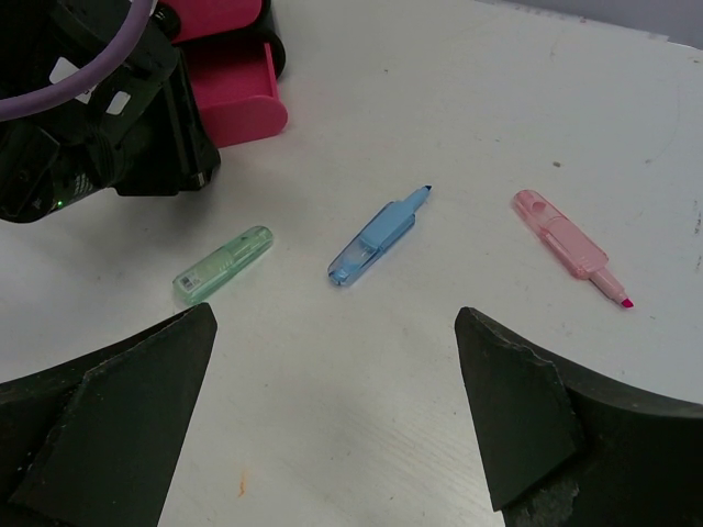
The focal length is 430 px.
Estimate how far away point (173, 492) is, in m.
0.257
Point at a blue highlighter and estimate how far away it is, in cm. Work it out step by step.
Location: (393, 220)
Opposite edges: (370, 223), (391, 244)
Size in pixels = √((391 − 370)² + (244 − 223)²) = 30 px
Physical size ≈ 2.3 cm
Distance = focal length × physical size / size in pixels = 430 × 2.3 / 30 = 33.0 cm
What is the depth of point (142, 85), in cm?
21.7
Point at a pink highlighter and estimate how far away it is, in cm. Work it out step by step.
Location: (582, 257)
Opposite edges: (518, 193), (631, 306)
Size in pixels = √((631 − 518)² + (306 − 193)²) = 160 px
Physical size ≈ 11.5 cm
Distance = focal length × physical size / size in pixels = 430 × 11.5 / 160 = 30.9 cm
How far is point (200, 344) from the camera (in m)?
0.139
